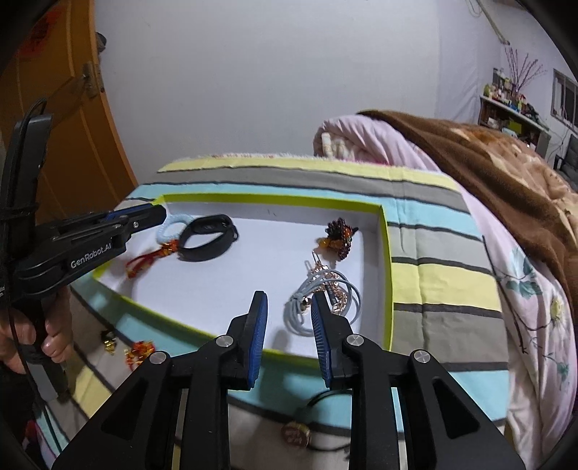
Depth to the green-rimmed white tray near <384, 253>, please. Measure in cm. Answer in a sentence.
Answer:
In this image, the depth of the green-rimmed white tray near <384, 253> is roughly 16.9 centimetres.
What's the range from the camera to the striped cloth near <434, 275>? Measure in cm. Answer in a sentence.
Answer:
In camera coordinates, the striped cloth near <434, 275> has a depth of 17.1 centimetres.
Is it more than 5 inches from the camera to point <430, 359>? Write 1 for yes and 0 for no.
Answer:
0
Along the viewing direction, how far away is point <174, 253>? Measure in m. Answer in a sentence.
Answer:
Point <174, 253> sits 0.226 metres from the camera.
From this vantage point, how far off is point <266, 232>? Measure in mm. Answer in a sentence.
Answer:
The distance from the camera to point <266, 232> is 235 millimetres.
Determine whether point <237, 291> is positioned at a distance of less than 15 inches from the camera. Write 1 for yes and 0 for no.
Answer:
1
